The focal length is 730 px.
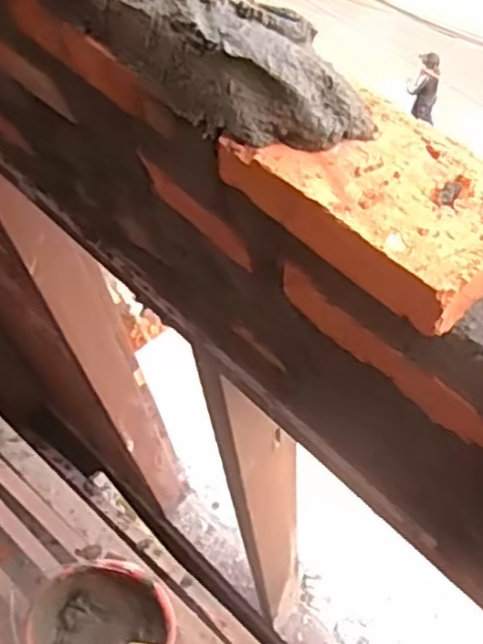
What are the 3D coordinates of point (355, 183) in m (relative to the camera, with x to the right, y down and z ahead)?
(0.071, -0.085, 0.450)

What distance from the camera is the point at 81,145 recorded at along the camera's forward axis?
71.7 cm

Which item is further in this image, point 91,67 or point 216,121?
point 91,67

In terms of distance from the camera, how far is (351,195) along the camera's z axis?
44.5cm

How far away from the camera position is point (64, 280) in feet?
4.915

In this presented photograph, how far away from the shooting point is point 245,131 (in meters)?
0.471

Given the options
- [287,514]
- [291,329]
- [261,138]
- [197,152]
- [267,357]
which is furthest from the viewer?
[287,514]

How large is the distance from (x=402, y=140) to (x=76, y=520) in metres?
1.374

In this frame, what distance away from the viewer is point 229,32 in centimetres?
46.3

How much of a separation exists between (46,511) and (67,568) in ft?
0.877

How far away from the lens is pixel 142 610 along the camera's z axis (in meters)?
1.382

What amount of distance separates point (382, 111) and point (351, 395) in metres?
0.233

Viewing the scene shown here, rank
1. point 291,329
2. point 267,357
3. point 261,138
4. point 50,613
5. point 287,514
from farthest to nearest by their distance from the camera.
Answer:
point 287,514 → point 50,613 → point 267,357 → point 291,329 → point 261,138

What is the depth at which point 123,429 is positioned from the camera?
217.6 centimetres

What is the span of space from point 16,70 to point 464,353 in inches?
20.02

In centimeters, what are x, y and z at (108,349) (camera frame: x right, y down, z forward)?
(-32.3, 6.9, 179.7)

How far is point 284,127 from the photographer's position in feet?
1.521

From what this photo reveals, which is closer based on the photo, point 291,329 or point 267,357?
point 291,329

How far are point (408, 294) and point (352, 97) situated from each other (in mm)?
132

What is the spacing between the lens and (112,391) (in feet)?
6.455

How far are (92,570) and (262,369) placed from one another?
874mm

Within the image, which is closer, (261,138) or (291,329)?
(261,138)

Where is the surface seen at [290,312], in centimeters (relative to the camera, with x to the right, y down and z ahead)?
(4.0, -0.7, 58.6)
